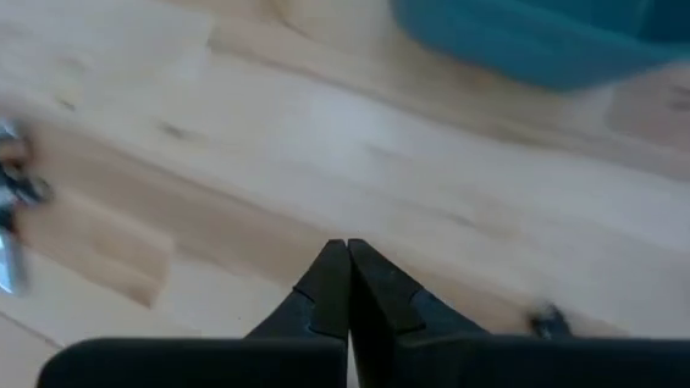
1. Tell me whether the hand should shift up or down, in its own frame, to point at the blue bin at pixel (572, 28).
up
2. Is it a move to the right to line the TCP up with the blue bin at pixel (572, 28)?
Yes
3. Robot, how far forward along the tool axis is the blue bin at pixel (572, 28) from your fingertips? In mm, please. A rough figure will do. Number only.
36
